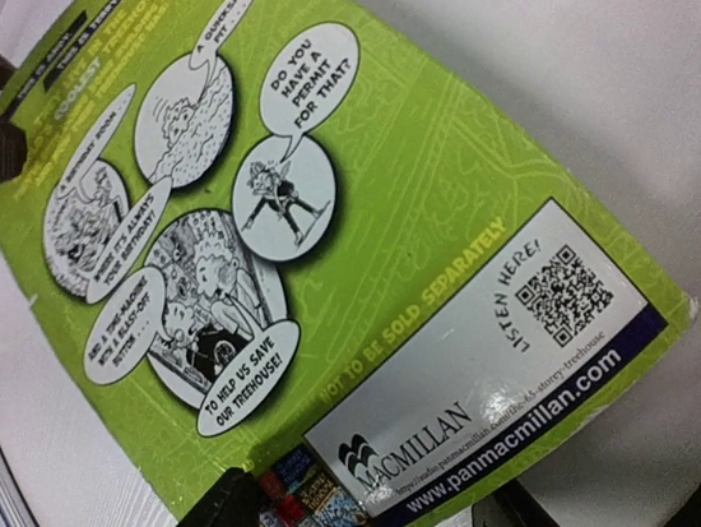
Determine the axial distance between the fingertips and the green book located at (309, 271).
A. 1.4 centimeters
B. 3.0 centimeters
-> A
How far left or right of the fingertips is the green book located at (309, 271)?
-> 1.4 centimeters left
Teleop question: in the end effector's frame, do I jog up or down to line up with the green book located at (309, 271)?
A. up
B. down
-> A
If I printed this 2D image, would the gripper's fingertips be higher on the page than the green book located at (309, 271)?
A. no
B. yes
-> A
